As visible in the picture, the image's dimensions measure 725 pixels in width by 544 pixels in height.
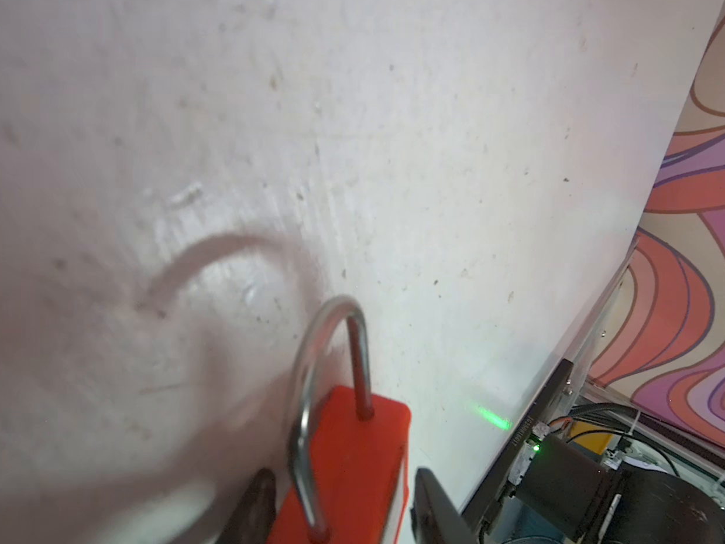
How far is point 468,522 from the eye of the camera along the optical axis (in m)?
0.306

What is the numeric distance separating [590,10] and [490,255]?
0.082 metres

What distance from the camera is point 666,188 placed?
0.466 m

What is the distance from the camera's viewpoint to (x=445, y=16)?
82 mm

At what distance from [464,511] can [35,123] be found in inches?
13.71

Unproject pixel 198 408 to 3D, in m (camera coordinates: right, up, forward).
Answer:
(-0.030, -0.023, 0.071)

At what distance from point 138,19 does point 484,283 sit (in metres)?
0.139

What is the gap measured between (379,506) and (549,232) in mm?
160

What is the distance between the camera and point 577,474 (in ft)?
1.067

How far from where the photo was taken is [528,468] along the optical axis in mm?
340

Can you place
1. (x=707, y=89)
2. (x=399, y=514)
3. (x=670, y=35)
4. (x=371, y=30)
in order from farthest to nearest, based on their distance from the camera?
(x=707, y=89), (x=670, y=35), (x=399, y=514), (x=371, y=30)

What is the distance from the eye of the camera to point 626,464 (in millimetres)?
320

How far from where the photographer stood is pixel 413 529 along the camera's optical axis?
96mm

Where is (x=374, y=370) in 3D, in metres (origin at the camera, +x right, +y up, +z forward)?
(0.003, -0.027, 0.117)

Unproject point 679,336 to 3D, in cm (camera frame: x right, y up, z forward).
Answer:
(41.7, -8.0, 54.2)

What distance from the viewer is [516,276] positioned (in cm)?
18.4

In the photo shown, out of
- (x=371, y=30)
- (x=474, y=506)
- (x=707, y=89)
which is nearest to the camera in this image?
(x=371, y=30)

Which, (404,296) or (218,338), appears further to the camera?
(404,296)

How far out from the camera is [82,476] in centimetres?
5.8

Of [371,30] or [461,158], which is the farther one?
[461,158]

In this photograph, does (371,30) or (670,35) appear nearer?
(371,30)

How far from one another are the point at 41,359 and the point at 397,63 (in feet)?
0.240

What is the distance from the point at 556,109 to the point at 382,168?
95 mm
